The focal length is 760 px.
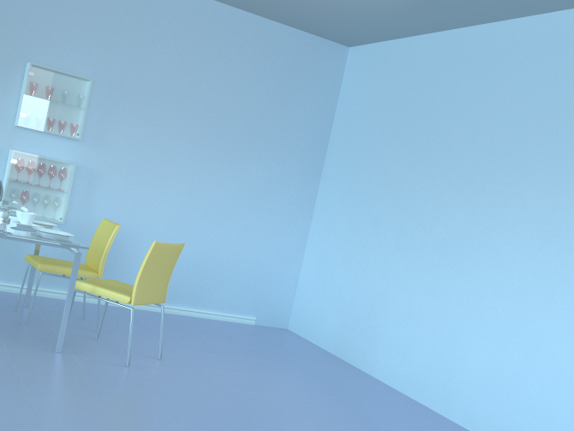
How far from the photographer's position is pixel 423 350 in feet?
15.9

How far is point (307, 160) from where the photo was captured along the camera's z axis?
21.5ft

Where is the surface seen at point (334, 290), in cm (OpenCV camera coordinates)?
(38, 59, 603)

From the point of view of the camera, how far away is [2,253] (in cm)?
547

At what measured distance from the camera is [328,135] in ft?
21.7

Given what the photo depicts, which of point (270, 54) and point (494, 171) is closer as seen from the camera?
point (494, 171)

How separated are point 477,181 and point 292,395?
1.74 metres

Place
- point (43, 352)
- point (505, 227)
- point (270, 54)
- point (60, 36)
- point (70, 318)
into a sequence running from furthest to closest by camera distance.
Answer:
1. point (270, 54)
2. point (60, 36)
3. point (70, 318)
4. point (505, 227)
5. point (43, 352)

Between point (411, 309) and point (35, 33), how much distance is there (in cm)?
327

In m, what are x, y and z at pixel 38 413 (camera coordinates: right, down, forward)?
(-1.00, 0.80, 3.02)

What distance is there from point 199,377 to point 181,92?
102 inches

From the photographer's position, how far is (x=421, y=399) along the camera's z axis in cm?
477

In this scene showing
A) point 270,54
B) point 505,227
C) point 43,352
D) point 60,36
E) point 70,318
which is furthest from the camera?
point 270,54

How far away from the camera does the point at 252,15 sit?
6.17 metres

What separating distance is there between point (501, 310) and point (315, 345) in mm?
2098

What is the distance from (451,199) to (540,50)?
1.03 metres

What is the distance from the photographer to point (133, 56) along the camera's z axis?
5.76 metres

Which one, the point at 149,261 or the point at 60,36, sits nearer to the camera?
the point at 149,261

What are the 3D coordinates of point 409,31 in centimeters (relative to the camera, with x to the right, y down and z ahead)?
(91, -136, 570)

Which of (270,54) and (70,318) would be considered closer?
(70,318)

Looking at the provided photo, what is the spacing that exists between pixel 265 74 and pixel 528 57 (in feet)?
7.59

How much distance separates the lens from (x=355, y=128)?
625 centimetres

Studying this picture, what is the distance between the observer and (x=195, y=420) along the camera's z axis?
3.39 metres
